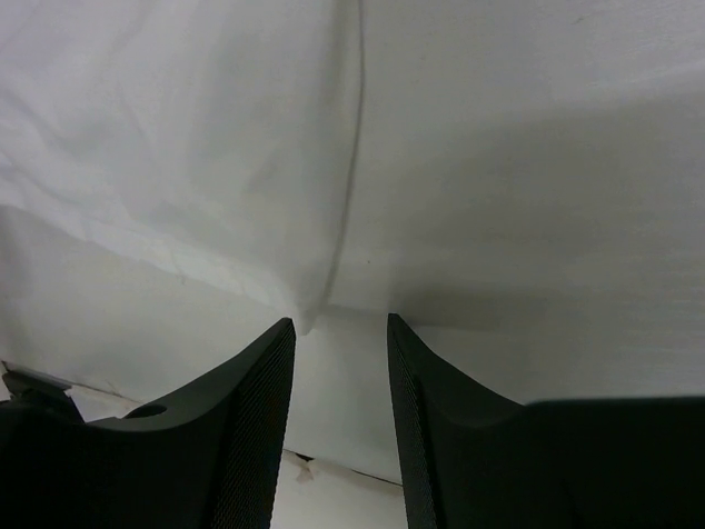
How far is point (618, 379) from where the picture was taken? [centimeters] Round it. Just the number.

12

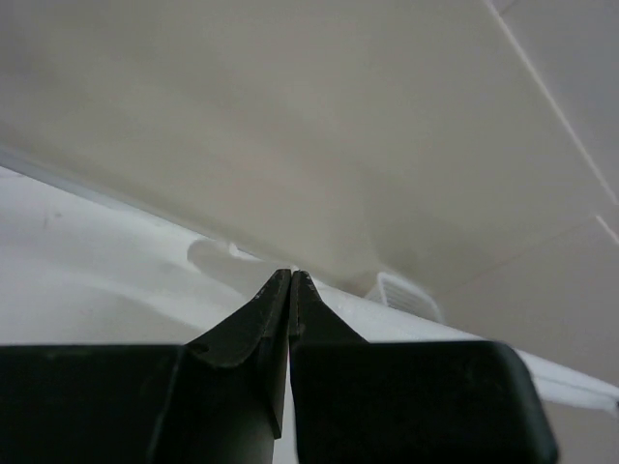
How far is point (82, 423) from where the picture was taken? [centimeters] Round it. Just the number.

3

